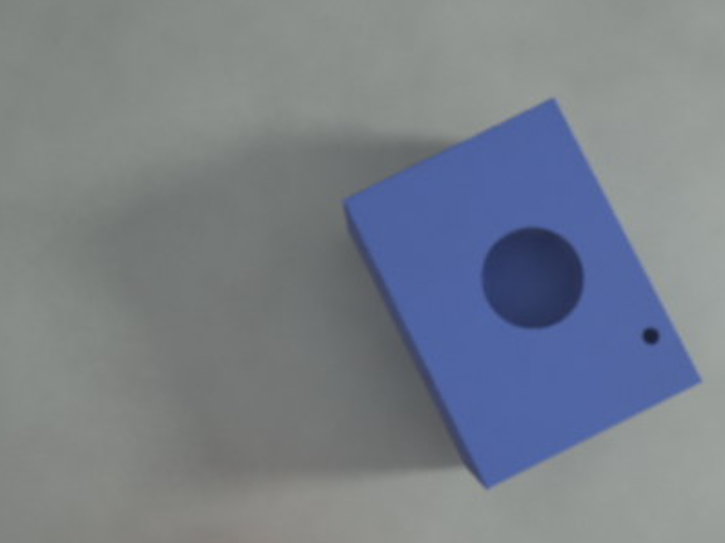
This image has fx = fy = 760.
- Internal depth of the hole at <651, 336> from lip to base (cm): 1.0 centimeters
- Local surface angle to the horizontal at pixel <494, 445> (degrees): 0 deg
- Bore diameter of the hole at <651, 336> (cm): 0.5 centimeters
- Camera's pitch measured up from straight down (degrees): 7 deg
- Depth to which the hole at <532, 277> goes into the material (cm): 1.7 centimeters
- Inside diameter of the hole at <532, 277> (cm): 3.2 centimeters
